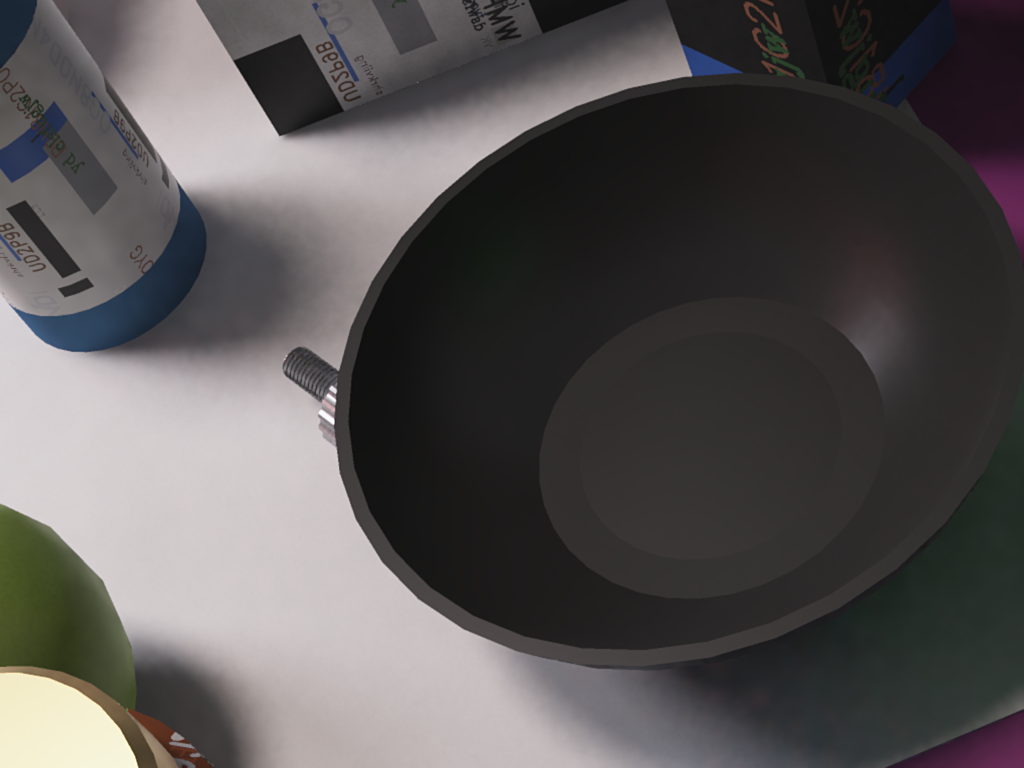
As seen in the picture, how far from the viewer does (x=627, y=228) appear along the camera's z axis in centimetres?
42.5

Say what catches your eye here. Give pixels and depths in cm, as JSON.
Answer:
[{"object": "bowl", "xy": [682, 371], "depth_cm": 41.6}]

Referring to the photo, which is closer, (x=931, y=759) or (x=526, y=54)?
(x=931, y=759)

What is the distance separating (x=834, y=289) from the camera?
0.410 metres

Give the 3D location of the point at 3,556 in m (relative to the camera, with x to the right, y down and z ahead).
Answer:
(-0.092, 0.031, 0.368)

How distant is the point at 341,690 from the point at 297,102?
0.512ft

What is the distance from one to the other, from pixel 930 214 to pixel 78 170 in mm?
181

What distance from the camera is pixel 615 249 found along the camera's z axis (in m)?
0.426

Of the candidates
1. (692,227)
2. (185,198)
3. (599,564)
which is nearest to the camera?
(599,564)

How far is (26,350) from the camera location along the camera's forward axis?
0.484 meters

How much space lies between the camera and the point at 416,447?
402 millimetres

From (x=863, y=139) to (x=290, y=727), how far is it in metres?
0.162

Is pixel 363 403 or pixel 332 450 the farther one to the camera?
pixel 332 450

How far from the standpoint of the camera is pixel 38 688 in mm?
283

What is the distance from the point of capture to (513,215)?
421 millimetres

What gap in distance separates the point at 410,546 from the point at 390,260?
0.210 ft

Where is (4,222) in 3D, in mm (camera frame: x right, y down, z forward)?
(-110, -35, 438)

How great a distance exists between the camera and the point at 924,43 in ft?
1.434
